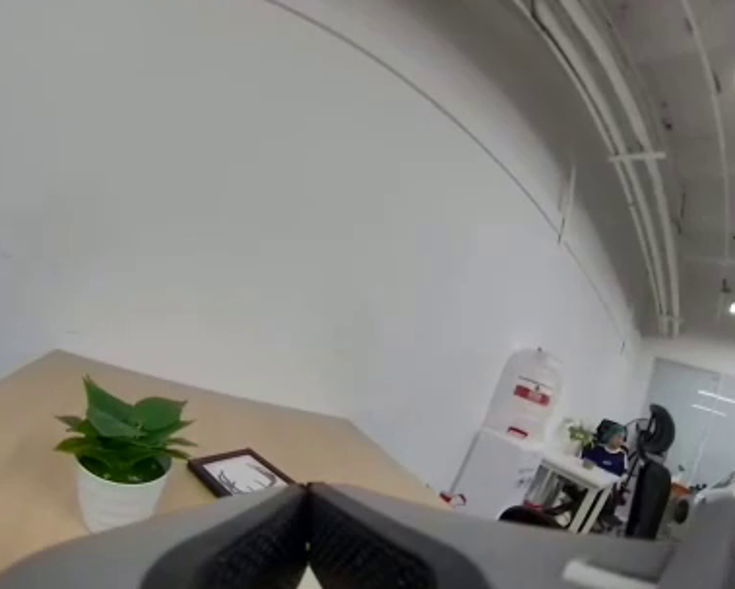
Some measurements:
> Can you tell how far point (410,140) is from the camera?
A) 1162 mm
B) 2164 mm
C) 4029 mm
A
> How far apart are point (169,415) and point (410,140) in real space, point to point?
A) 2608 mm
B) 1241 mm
B
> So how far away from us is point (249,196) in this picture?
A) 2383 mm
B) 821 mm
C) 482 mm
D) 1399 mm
B
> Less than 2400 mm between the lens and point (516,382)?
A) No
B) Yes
B
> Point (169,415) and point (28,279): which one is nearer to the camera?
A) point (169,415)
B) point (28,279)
A
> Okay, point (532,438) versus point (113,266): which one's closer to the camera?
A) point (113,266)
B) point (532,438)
A
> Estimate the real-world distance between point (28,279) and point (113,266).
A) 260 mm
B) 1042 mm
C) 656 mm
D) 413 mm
A
